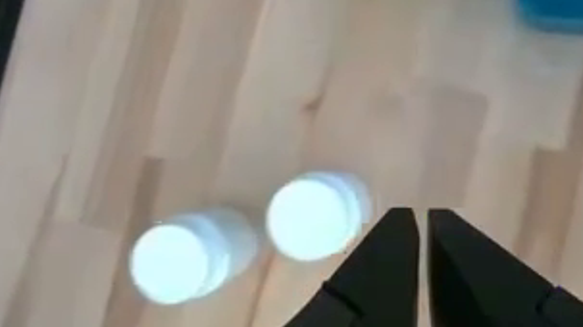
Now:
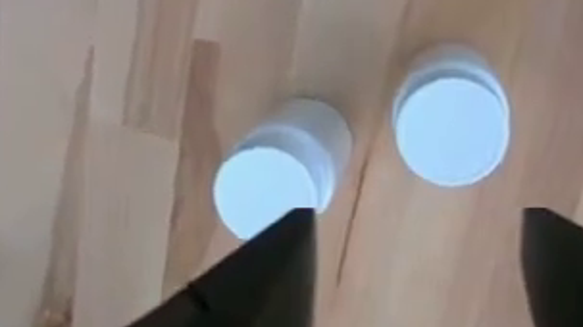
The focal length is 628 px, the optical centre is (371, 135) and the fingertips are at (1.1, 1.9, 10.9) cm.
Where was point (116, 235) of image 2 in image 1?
[59, 313]
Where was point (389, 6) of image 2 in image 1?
[292, 139]
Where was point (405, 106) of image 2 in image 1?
[279, 199]
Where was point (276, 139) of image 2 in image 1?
[186, 223]
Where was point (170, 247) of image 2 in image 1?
[105, 323]
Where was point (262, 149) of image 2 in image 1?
[173, 226]
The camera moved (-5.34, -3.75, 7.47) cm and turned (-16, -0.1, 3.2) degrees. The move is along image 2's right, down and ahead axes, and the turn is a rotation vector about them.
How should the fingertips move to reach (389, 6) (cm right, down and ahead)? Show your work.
Same point in image 1: (292, 139)
Lens distortion: small
Without the rotation = (292, 139) rotated by (16, 0.1, -3.2) degrees = (286, -36)
Shift in x = 286 − 389 = -103 px
Pixels from centre = 286 − 371 = -85 px
Depth = (focal length × move right − pixels from centre × move ahead) ÷ shift = (628 × (-5.34) − (-85) × 7.47) ÷ (-103) = (-3353.52 − (-634.95)) ÷ (-103) = -2718.57 ÷ (-103) = 26.4 cm
Right of the camera = (x − centre x) × depth ÷ focal length = (389 − 371) × 26.4 ÷ 628 = 0.8 cm
Down from the camera = (y − centre y) × depth ÷ focal length = (6 − 135) × 26.4 ÷ 628 = -5.4 cm
Offset = (right, down, depth) − fingertips = (0.8, -5.4, 26.4) − (1.1, 1.9, 10.9) = (-0.3, -7.3, 15.5) cm
Between the fingers? no
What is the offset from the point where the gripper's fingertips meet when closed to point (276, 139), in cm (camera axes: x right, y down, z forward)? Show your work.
Same point in image 1: (186, 223)
Lens distortion: small
Without the rotation = (186, 223) rotated by (16, 0.1, -3.2) degrees = (188, 57)
Shift in x = 188 − 276 = -88 px
Pixels from centre = 188 − 371 = -183 px
Depth = (focal length × move right − pixels from centre × move ahead) ÷ shift = (628 × (-5.34) − (-183) × 7.47) ÷ (-88) = (-3353.52 − (-1367.01)) ÷ (-88) = -1986.51 ÷ (-88) = 22.6 cm
Right of the camera = (x − centre x) × depth ÷ focal length = (276 − 371) × 22.6 ÷ 628 = -3.4 cm
Down from the camera = (y − centre y) × depth ÷ focal length = (139 − 135) × 22.6 ÷ 628 = 0.1 cm
Offset = (right, down, depth) − fingertips = (-3.4, 0.1, 22.6) − (1.1, 1.9, 10.9) = (-4.5, -1.8, 11.7) cm
Between the fingers? no
